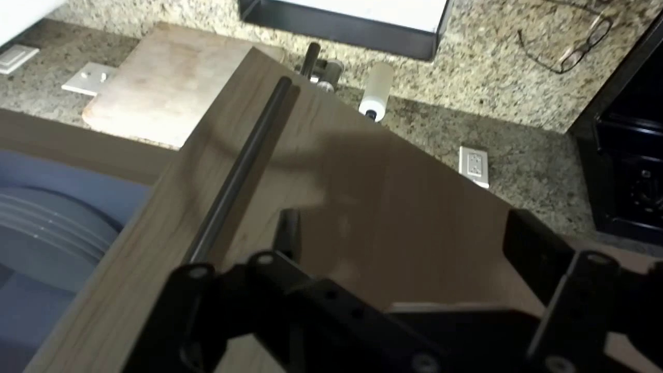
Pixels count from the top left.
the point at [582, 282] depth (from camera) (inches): 4
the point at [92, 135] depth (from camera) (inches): 20
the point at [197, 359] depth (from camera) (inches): 3
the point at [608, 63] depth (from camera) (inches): 34
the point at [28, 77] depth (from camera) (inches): 38
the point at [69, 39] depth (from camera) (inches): 43
